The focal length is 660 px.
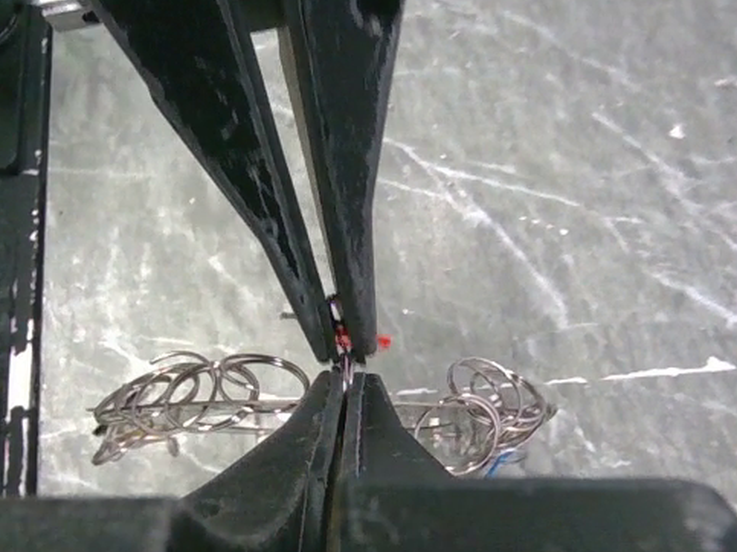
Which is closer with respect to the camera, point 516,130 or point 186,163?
point 186,163

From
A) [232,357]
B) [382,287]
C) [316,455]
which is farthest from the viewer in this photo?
[382,287]

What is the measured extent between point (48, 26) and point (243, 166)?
0.374 meters

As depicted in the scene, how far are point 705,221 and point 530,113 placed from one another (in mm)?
149

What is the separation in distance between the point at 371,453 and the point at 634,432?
36.4 cm

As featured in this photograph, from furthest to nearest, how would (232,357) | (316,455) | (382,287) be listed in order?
1. (382,287)
2. (232,357)
3. (316,455)

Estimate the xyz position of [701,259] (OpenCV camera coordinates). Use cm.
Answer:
(23.5, -1.1, 46.3)

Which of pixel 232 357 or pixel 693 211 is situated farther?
pixel 693 211

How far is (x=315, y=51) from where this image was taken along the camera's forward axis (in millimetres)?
104

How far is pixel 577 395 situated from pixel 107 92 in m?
0.346

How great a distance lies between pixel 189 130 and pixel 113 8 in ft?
0.070

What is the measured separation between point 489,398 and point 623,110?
0.249 m

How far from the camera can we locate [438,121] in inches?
17.92

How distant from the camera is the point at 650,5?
1.755ft

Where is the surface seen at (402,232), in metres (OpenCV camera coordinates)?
(0.021, -0.027, 0.422)

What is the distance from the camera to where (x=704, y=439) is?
0.417m

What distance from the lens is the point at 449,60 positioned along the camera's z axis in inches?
18.66

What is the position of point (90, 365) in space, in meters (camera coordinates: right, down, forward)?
(-0.150, 0.048, 0.357)

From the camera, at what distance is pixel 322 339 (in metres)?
0.142

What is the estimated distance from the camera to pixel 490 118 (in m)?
0.465

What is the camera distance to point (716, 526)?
0.032 meters

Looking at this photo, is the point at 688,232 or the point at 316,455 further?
the point at 688,232

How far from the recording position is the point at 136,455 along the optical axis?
13.66 inches
